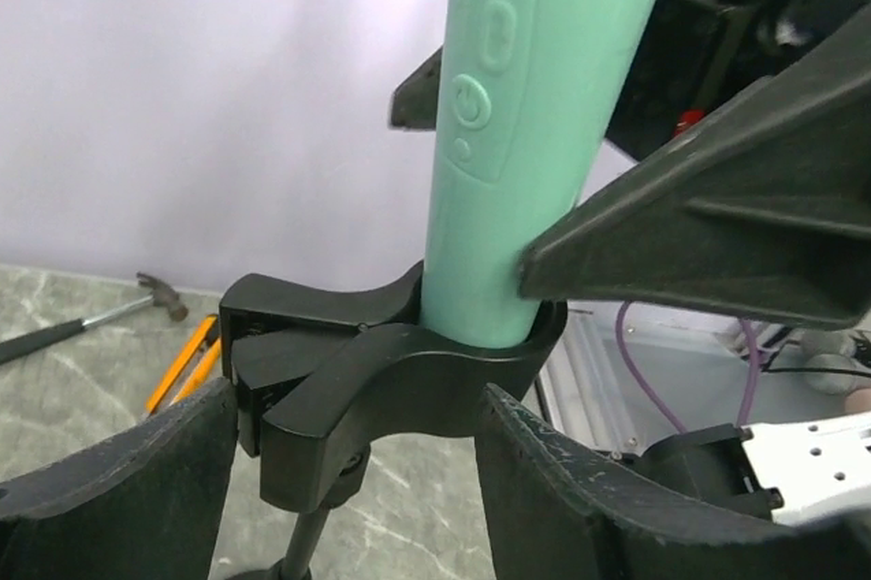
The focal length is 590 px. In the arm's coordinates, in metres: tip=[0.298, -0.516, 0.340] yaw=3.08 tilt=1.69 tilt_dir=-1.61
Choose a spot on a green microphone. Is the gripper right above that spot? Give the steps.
Green microphone: pixel (540, 45)
Spot straight below the gripper: (355, 393)
Offset right in the picture ≈ 0.018 m
Offset up in the picture ≈ 0.013 m
Picture right, in the arm's axes = (cos(yaw), sin(yaw)) = (cos(3.08), sin(3.08)) = (-0.998, 0.062)
Picture up, in the arm's axes = (-sin(yaw), cos(yaw)) = (-0.062, -0.998)
Move = offset right × picture right + offset up × picture up = 0.018 × (-0.998, 0.062) + 0.013 × (-0.062, -0.998) = (-0.019, -0.012) m
New position = tip + move = (0.298, -0.516) + (-0.019, -0.012) = (0.279, -0.528) m
Distance to move = √((-0.019)² + (-0.012)²) = 0.022 m
Lined up (within 0.02 m)? 0.022 ≥ 0.02, so no
